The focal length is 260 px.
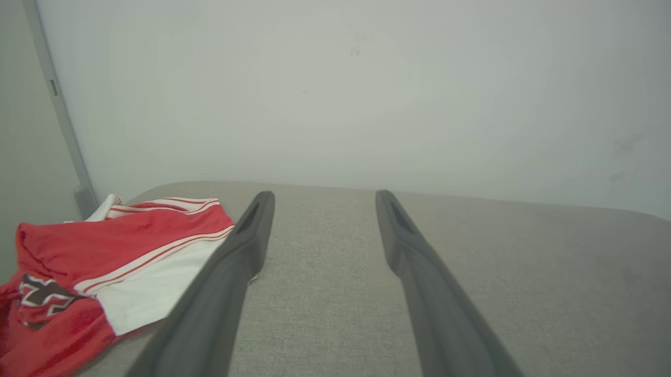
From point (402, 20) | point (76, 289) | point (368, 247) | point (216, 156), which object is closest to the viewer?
point (76, 289)

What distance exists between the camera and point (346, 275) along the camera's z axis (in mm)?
284

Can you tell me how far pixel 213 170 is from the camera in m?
0.676

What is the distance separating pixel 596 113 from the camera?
0.591 metres

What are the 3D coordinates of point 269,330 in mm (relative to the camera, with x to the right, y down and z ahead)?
(-57, 135, 225)

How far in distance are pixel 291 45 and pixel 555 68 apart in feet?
1.958

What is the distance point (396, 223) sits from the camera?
0.085m

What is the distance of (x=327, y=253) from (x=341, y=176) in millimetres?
370

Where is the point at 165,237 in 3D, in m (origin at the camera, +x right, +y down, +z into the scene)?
(-0.197, 0.069, 0.296)

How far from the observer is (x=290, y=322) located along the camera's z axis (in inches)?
9.12

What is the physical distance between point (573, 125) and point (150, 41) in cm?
101.5

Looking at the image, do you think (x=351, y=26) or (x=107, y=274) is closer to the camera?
(x=107, y=274)

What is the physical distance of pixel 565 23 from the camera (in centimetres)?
52.2

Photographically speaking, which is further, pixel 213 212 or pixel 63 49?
pixel 63 49

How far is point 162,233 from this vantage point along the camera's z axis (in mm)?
306

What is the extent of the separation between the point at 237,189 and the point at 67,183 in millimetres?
546

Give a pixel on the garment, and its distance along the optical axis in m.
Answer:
(94,267), 0.233 m

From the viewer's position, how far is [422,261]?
7.0 centimetres
